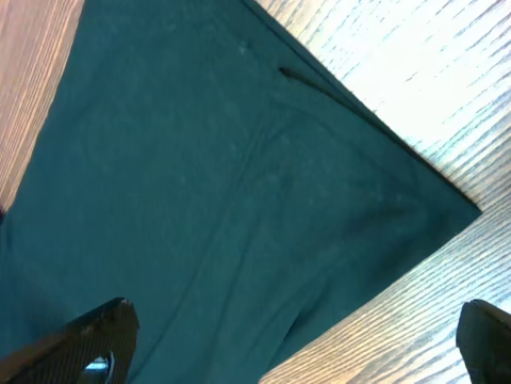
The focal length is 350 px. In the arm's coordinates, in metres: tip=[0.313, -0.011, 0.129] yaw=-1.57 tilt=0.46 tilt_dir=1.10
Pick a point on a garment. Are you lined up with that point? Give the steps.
Garment: at (228, 202)
Where the gripper would land: (387, 201)
Gap right in the image ≈ -0.123 m
Gap up in the image ≈ -0.015 m
Image right, in the arm's axes = (cos(yaw), sin(yaw)) = (cos(-1.57), sin(-1.57)) = (0.001, -1.000)
Image up, in the arm's axes = (-sin(yaw), cos(yaw)) = (1.000, 0.001)
Move = gap right * image right + gap up * image up = -0.123 * (0.001, -1.000) + (-0.015) * (1.000, 0.001) = (-0.015, 0.123) m
New position = tip + move = (0.313, -0.011) + (-0.015, 0.123) = (0.298, 0.112) m
Distance to move = sqrt((-0.015)^2 + 0.123^2) = 0.124 m
Lined up (within 0.02 m)? 0.124 >= 0.02, so no
